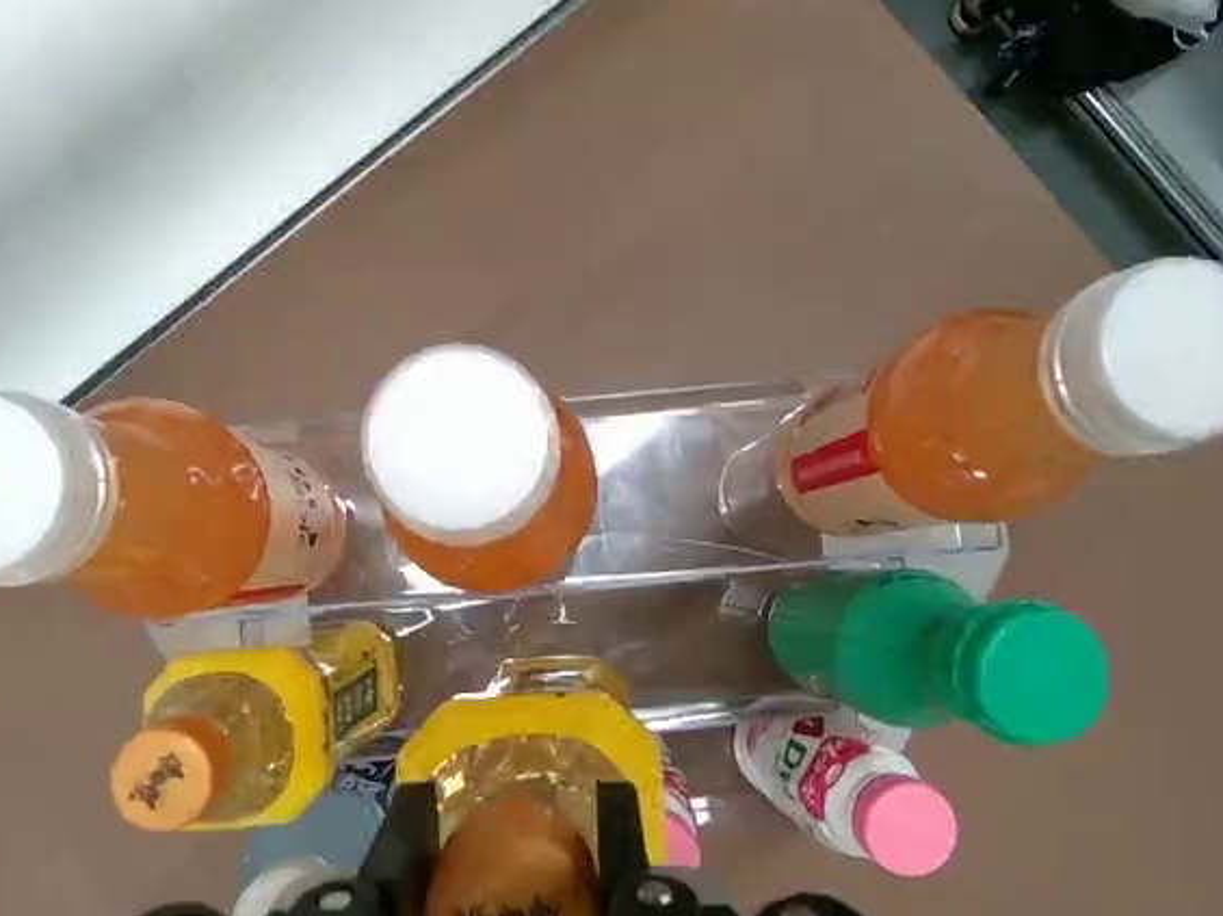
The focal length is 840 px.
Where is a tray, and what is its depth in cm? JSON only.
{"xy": [674, 490], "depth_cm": 36.0}
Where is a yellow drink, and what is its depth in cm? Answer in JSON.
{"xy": [522, 754], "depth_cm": 17.1}
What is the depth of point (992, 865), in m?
0.539
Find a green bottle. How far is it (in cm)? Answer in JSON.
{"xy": [934, 650], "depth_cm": 28.2}
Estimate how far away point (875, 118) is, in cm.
56.2
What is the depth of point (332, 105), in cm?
55.4
